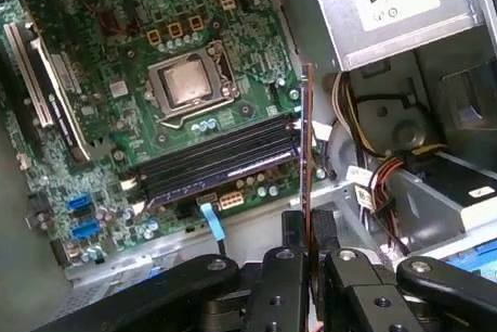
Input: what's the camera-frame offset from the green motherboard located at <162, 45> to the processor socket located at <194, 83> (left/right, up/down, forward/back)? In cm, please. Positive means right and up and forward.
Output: (2.5, -3.1, 0.6)
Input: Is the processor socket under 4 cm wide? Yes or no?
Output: no
